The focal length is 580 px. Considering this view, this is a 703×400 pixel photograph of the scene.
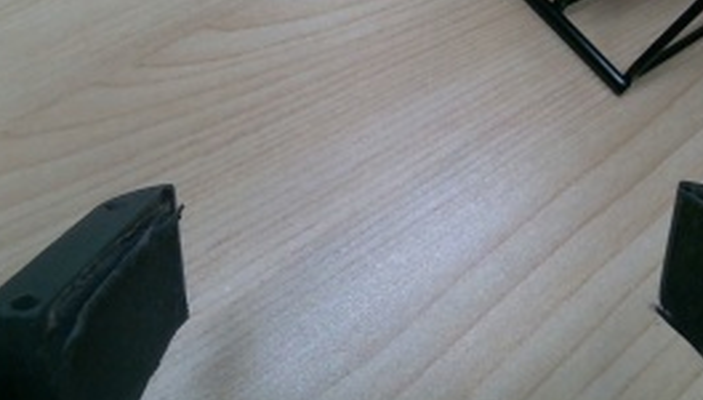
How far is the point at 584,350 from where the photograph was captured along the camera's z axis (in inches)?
5.60

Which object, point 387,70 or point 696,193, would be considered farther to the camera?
point 387,70

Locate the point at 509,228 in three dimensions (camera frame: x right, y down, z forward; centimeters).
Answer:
(4.2, 0.7, 15.4)

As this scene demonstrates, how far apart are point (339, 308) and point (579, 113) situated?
3.62 inches

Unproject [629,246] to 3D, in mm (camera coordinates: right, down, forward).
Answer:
(75, 12, 154)

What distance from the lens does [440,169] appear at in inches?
6.30

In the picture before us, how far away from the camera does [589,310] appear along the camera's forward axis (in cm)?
14.6

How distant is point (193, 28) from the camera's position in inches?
6.87

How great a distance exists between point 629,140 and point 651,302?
4.8cm

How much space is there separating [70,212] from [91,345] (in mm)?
90

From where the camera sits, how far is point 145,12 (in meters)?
0.18

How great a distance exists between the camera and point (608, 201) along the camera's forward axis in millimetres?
159

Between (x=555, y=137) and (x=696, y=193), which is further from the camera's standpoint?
(x=555, y=137)

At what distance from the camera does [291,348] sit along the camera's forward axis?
5.47 inches

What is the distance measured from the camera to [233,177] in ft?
0.51

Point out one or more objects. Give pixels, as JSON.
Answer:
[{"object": "black wire rack", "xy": [624, 76]}]

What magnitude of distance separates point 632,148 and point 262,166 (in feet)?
0.35

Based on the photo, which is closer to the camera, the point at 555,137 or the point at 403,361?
the point at 403,361
